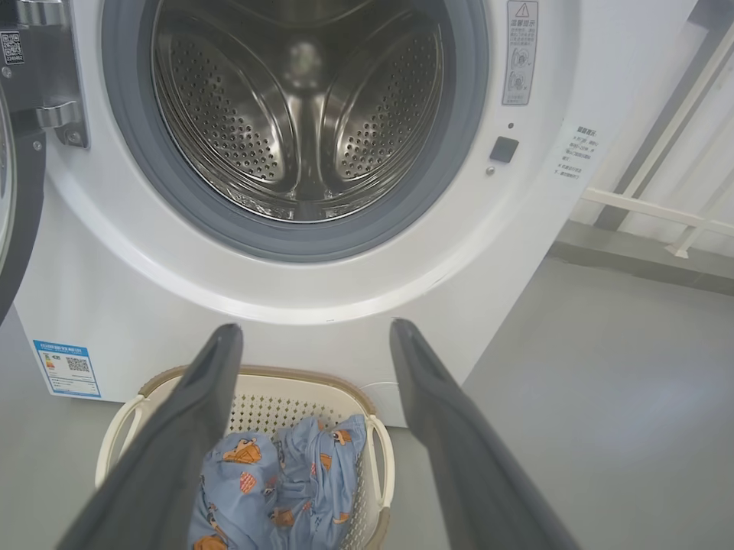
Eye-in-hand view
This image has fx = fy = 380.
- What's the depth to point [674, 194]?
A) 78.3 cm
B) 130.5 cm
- B
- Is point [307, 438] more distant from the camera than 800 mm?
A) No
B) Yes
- A
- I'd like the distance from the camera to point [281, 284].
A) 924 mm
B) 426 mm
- B
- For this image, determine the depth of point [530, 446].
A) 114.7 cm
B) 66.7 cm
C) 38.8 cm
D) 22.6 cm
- B
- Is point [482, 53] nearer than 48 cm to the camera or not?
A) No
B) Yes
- B
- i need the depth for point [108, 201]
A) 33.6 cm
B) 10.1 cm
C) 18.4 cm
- A
